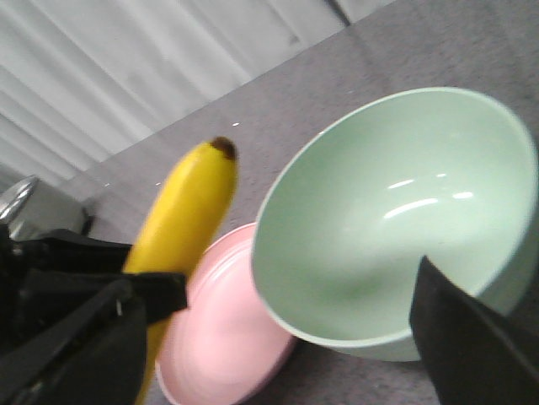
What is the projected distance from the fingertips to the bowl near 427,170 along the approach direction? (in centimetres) 22.5 centimetres
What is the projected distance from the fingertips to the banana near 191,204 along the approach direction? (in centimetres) 11.1 centimetres
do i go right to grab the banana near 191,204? no
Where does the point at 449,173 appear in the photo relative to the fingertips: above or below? above
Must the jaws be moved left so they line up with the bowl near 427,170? no
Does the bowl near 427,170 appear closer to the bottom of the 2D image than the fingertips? no
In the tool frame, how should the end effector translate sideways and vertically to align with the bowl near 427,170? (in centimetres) 12.5 centimetres to the right, then 3.1 centimetres down
